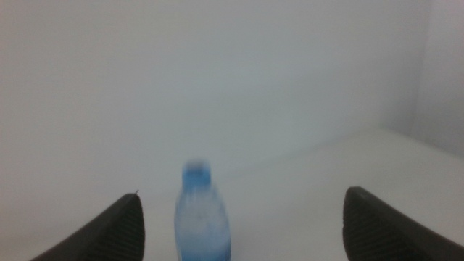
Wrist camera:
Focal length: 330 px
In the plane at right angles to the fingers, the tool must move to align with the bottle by 0.037 metres left and 0.162 metres down.
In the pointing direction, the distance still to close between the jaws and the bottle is 0.194 metres.
